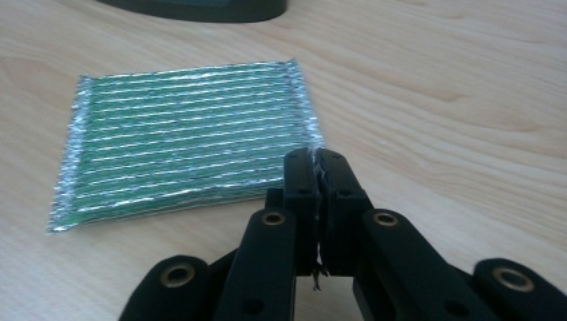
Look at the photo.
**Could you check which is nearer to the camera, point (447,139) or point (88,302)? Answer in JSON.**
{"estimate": "point (88,302)"}

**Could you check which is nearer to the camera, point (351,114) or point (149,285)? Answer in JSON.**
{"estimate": "point (149,285)"}

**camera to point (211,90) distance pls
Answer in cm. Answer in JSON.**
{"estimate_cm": 18.2}

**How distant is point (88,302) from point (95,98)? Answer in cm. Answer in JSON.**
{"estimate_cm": 11.6}

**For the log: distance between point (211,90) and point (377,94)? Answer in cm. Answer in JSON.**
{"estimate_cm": 10.9}

